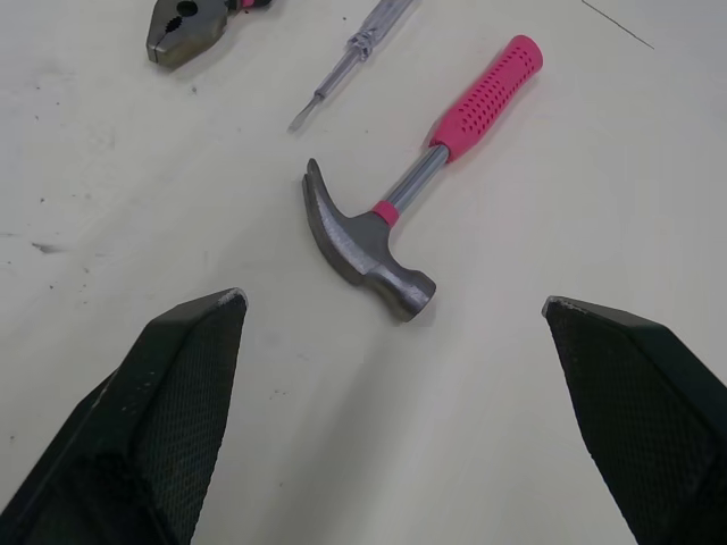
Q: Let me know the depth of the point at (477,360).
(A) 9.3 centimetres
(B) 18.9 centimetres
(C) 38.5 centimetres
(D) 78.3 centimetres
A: B
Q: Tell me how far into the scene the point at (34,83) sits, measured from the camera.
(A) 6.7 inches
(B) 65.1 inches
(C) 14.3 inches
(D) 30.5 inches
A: A
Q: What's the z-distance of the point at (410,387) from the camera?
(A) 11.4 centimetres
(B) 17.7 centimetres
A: B
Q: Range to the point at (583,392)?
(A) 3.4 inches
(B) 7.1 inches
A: A
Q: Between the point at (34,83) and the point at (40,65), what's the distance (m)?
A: 0.009 metres
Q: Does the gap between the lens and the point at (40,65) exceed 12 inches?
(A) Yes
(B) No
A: B
